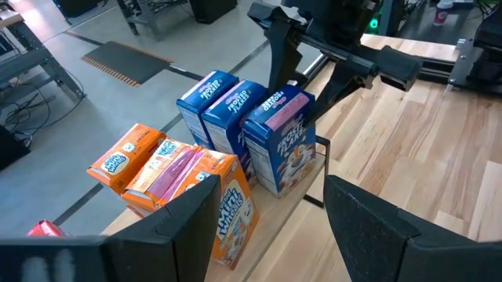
Is the separation between the blue box located at 216,83 and the tool tip below 20 in? Answer yes or no.
yes
The orange cereal box located at 209,163: still ahead of the fingertips after they advance 3 in in the direction they face? Answer yes or no.
yes
Tell me the sideways distance I'd have to cover to line up with the orange cereal box located at 209,163. I need it in inches. Round it. Use a full sentence.
I need to move sideways to line up with the orange cereal box located at 209,163, and the move is 2 in to the left.
